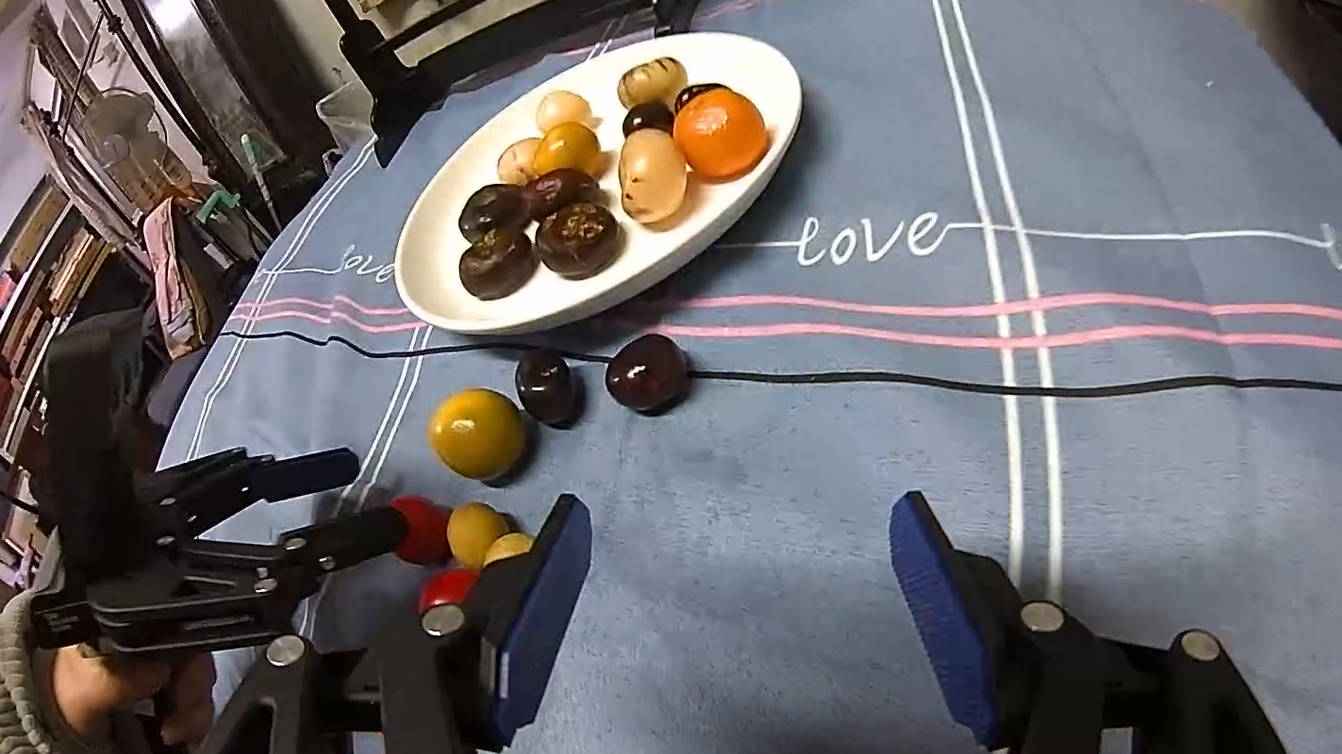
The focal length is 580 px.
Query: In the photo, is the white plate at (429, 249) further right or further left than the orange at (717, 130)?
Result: Left.
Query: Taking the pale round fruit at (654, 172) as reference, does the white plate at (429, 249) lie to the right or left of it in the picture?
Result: Left.
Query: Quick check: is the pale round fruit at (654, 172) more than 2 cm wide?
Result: Yes.
